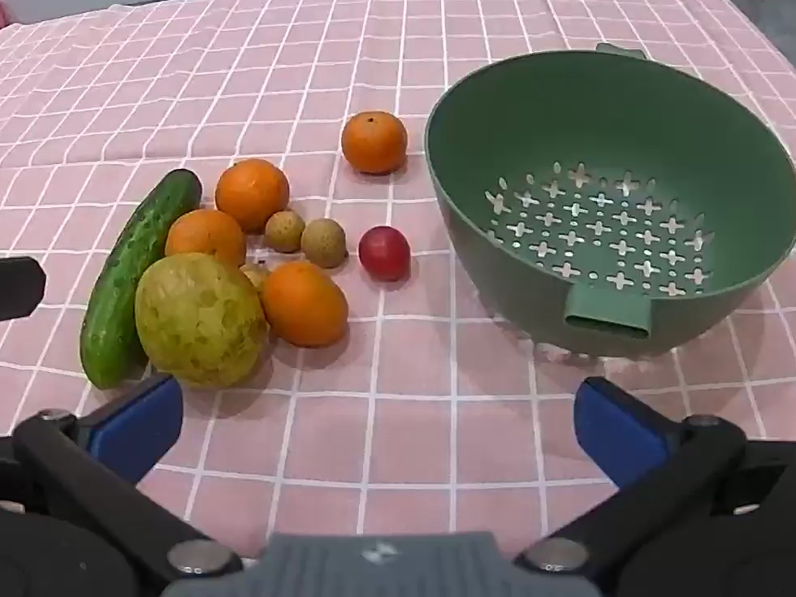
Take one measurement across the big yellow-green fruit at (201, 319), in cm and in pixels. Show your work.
True size ≈ 6.5 cm
Endpoints: (136, 291), (262, 347)
Size in the image = sqrt((262 - 136)^2 + (347 - 291)^2) = 138 px
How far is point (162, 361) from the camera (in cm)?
26.4
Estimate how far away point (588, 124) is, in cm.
36.5
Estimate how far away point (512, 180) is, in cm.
37.3
